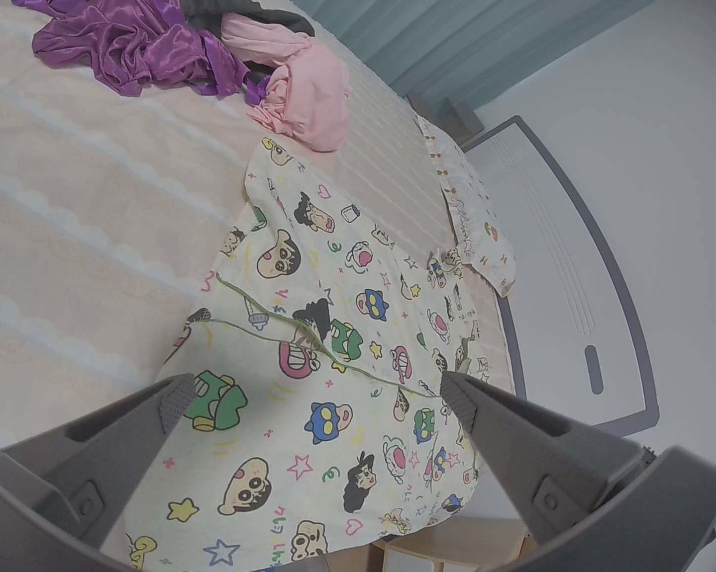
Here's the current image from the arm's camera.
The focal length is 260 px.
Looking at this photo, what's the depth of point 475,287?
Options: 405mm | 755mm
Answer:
755mm
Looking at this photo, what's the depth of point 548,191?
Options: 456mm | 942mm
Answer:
942mm
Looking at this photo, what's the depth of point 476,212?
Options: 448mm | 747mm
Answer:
747mm
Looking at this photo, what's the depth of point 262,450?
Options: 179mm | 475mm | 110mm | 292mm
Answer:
179mm
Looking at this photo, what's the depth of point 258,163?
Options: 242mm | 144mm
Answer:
242mm
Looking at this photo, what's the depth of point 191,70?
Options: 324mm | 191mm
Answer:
191mm
